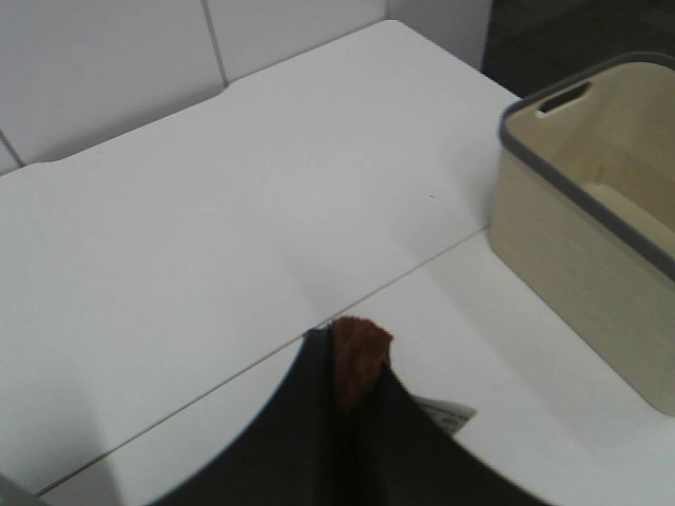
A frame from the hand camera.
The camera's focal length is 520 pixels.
(1) Calculate the distance from the towel at (359, 369) to the beige bin at (591, 242). Give it in millimetres. Leave out the unit.
Solution: 511
(2) the camera and the white desk at (212, 221) more than 500 mm apart? Return a boolean.
Solution: true
(3) Can you tell me whether the surface at (438, 485) or the towel at (359, 369) is closer to the camera?
Solution: surface at (438, 485)
(4) quick check: the beige bin at (591, 242) or the surface at (228, 156) closer to cam?
Solution: beige bin at (591, 242)
(5) Are the camera and the surface at (328, 83) separated by more than 2000 mm? Return a boolean.
Solution: false
(6) The surface at (383, 27): how much farther than the surface at (515, 458) (millimetres)? Leave out the unit.
Solution: 607
(7) From the surface at (383, 27), how far is the white desk at (212, 221) (millimetres)? Leave out the unit.
Solution: 629
